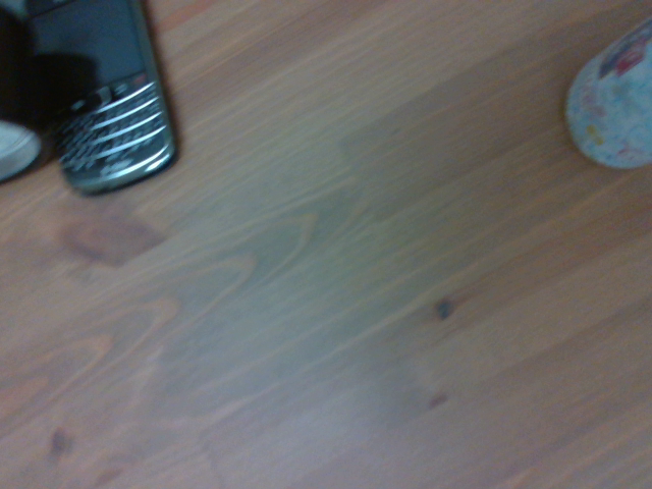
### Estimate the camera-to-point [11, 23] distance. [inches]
approximately 11.4 inches

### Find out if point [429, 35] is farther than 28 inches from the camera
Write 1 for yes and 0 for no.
0

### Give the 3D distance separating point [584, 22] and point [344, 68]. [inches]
approximately 4.7 inches

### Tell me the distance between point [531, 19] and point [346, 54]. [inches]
approximately 3.7 inches

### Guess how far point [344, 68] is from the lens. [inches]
approximately 12.6 inches

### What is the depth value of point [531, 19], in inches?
approximately 12.2 inches

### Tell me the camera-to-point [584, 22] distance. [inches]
approximately 12.1 inches

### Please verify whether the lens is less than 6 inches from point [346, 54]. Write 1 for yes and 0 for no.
0

